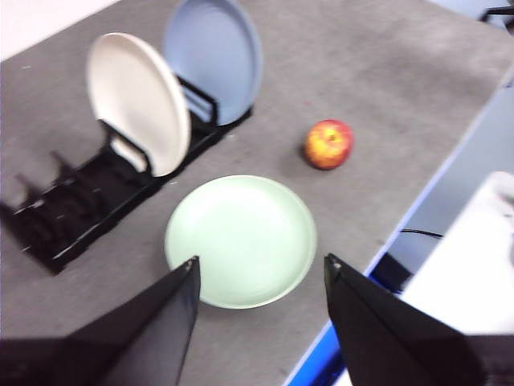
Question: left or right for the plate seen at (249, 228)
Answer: From what I can see, left.

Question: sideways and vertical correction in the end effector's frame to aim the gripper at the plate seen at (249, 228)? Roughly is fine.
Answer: You'd move 2 centimeters left and 16 centimeters down.

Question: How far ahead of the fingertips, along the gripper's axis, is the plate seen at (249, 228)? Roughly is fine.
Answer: Around 37 centimeters forward.

